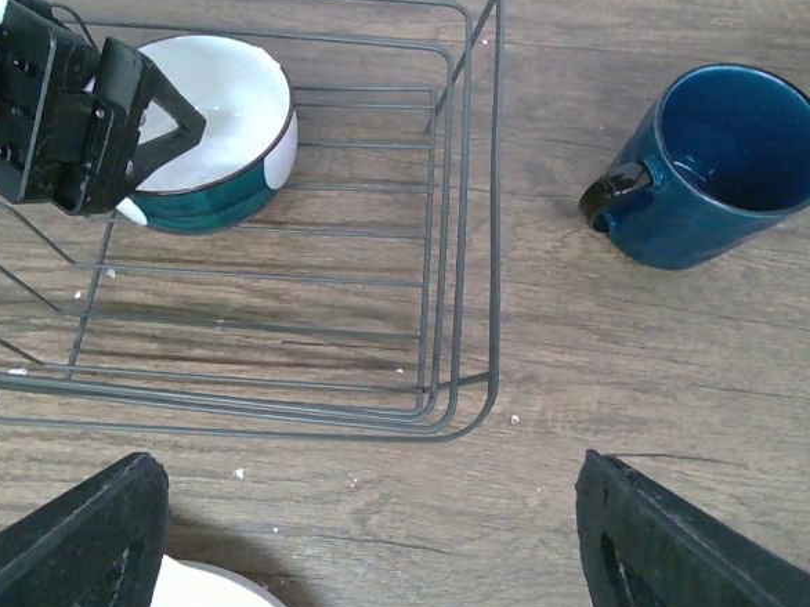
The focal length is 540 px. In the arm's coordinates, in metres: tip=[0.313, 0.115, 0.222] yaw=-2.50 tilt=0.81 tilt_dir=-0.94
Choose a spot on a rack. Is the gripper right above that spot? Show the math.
Rack: pixel (337, 317)
Where the gripper would land: (366, 497)
Gap right in the picture ≈ -0.017 m
Gap up in the picture ≈ 0.100 m
Picture right, in the arm's axes = (cos(yaw), sin(yaw)) = (cos(-2.50), sin(-2.50)) = (-0.801, -0.598)
Picture up, in the arm's axes = (-sin(yaw), cos(yaw)) = (0.598, -0.801)
Move = gap right × picture right + gap up × picture up = -0.017 × (-0.801, -0.598) + 0.100 × (0.598, -0.801) = (0.073, -0.070) m
Target = tip + move = (0.313, 0.115) + (0.073, -0.070) = (0.386, 0.045) m
Length of the move = √(0.073² + (-0.070)²) = 0.101 m
Lined up (within 0.02 m)? 0.101 ≥ 0.02, so no
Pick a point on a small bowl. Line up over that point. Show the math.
Small bowl: pixel (219, 183)
Where the gripper would land: (366, 497)
Gap right in the picture ≈ -0.072 m
Gap up in the picture ≈ 0.140 m
Picture right, in the arm's axes = (cos(yaw), sin(yaw)) = (cos(-2.50), sin(-2.50)) = (-0.801, -0.598)
Picture up, in the arm's axes = (-sin(yaw), cos(yaw)) = (0.598, -0.801)
Move = gap right × picture right + gap up × picture up = -0.072 × (-0.801, -0.598) + 0.140 × (0.598, -0.801) = (0.141, -0.069) m
Target = tip + move = (0.313, 0.115) + (0.141, -0.069) = (0.454, 0.046) m
Length of the move = √(0.141² + (-0.069)²) = 0.157 m
Lined up already (within 0.02 m)? 0.157 ≥ 0.02, so no
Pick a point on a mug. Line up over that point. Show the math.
Mug: pixel (709, 172)
Where the gripper would land: (366, 497)
Gap right in the picture ≈ 0.215 m
Gap up in the picture ≈ 0.193 m
Picture right, in the arm's axes = (cos(yaw), sin(yaw)) = (cos(-2.50), sin(-2.50)) = (-0.801, -0.598)
Picture up, in the arm's axes = (-sin(yaw), cos(yaw)) = (0.598, -0.801)
Move = gap right × picture right + gap up × picture up = 0.215 × (-0.801, -0.598) + 0.193 × (0.598, -0.801) = (-0.057, -0.283) m
Target = tip + move = (0.313, 0.115) + (-0.057, -0.283) = (0.256, -0.168) m
Length of the move = √((-0.057)² + (-0.283)²) = 0.289 m
Lined up already (within 0.02 m)? 0.289 ≥ 0.02, so no
